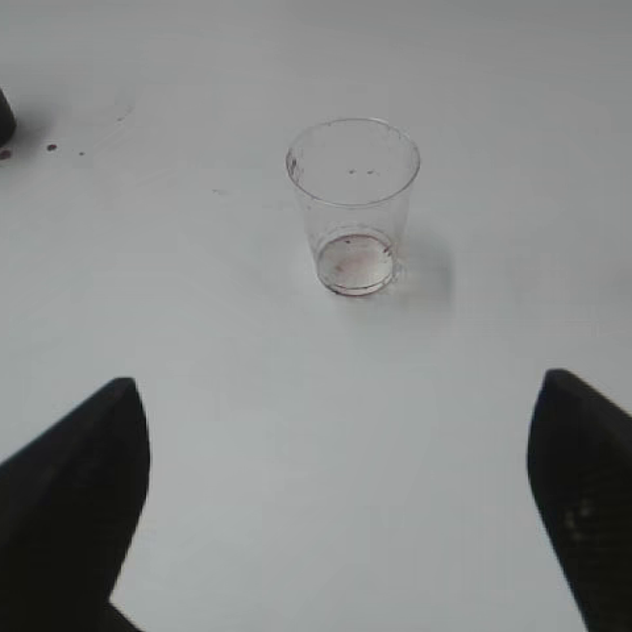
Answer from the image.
How much space is there between your fingertips and the cup? Reply in plain English.
Answer:
About 293 millimetres.
